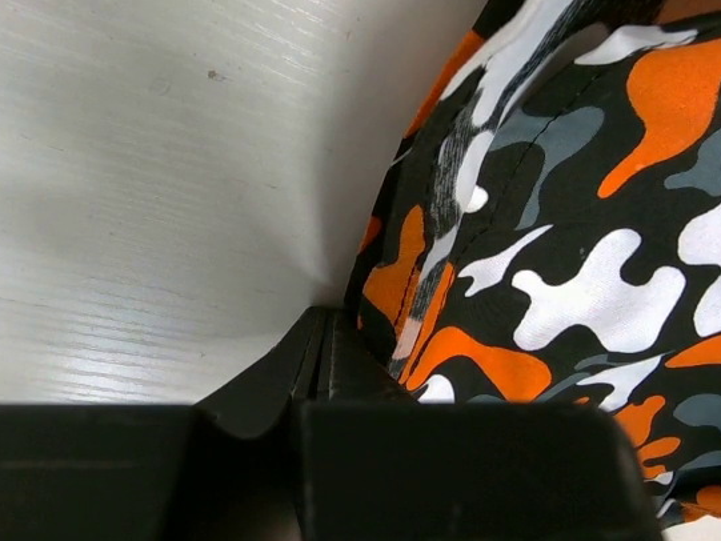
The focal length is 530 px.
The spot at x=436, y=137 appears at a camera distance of 102mm.
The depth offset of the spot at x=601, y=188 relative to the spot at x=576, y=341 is -31mm.
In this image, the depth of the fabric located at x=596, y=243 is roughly 131mm.
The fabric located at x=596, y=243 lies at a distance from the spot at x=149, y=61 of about 108mm.
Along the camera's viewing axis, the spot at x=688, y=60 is 103mm out.
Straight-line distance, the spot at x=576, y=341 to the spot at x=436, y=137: 83mm.
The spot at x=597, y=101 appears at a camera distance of 107mm.
